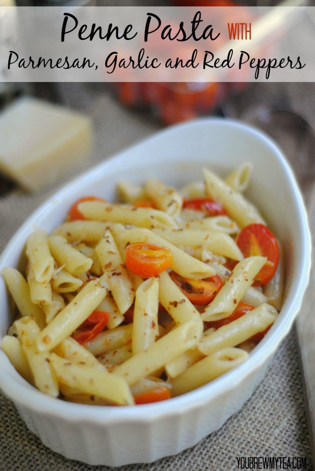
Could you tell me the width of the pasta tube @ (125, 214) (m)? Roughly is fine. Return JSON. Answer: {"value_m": 0.01}
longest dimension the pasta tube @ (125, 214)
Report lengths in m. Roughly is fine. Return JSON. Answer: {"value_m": 0.05}
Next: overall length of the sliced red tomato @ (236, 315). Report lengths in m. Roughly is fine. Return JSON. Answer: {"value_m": 0.03}
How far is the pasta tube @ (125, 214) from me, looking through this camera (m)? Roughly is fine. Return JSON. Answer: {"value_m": 0.39}
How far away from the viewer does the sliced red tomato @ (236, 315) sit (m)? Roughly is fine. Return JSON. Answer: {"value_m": 0.35}
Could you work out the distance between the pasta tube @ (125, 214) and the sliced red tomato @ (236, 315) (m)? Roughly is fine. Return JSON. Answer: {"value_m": 0.08}
